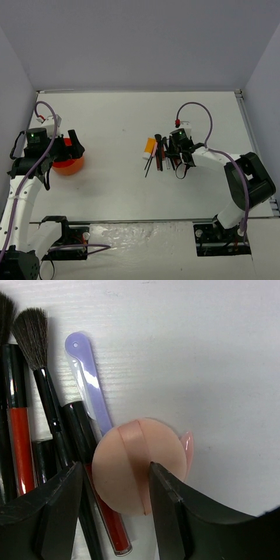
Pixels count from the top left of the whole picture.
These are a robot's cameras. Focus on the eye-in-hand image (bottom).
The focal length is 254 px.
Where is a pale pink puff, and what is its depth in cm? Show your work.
Location: (123, 465)
Edges: (124, 514), (156, 420)
Size in the image = √((156 - 124)² + (514 - 420)²) = 99 px
Physical size ≈ 5.9 cm
Depth = focal length × physical size / size in the image = 254 × 5.9 / 99 = 15.1 cm
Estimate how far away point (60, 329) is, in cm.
15.6
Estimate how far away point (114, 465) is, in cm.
14.5
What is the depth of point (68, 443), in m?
0.156
